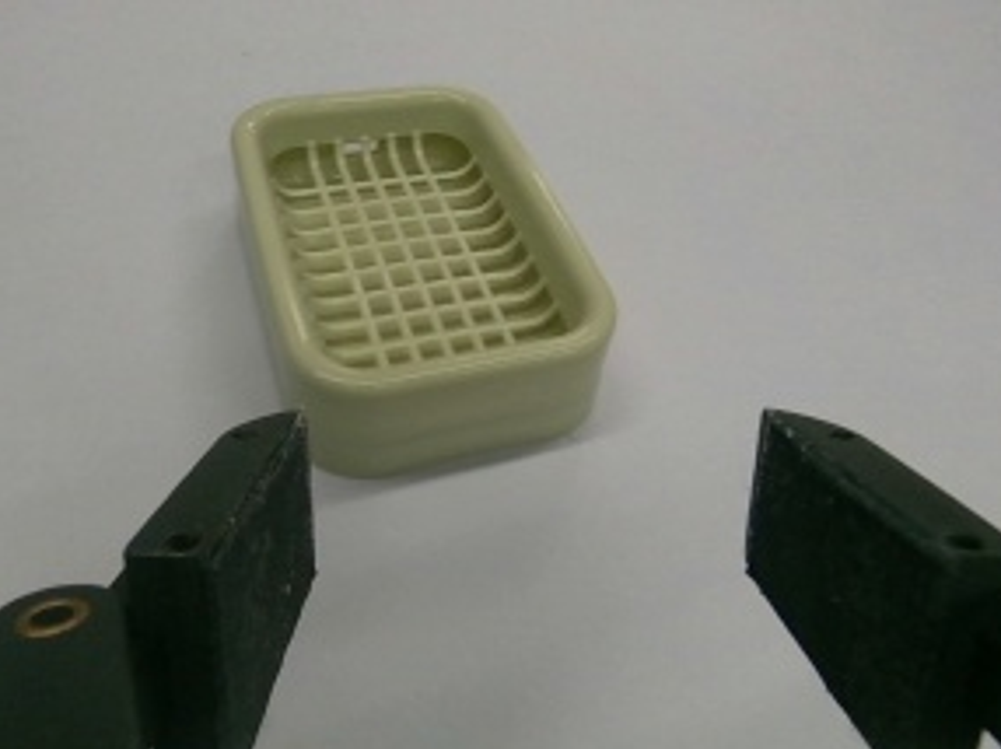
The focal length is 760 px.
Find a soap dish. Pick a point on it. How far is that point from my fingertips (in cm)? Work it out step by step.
Where the fingertips would meet: pixel (516, 470), depth ≈ 11.4 cm
Soap dish: pixel (425, 271), depth ≈ 21.9 cm
Ahead = object depth - fingertip depth = 21.9 - 11.4 = 10.5 cm
Right of the fingertips ≈ -1.7 cm
Down from the fingertips ≈ -5.1 cm
Total distance = √(ahead² + right² + down²) = √(10.5² + (-1.7)² + (-5.1)²) = 11.8 cm
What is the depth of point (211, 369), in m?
0.210
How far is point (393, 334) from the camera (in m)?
0.206
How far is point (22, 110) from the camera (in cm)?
27.4
